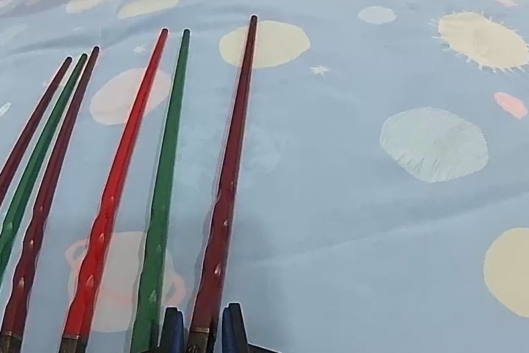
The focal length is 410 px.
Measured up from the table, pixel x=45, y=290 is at 0.0cm.
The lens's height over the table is 12.3cm.
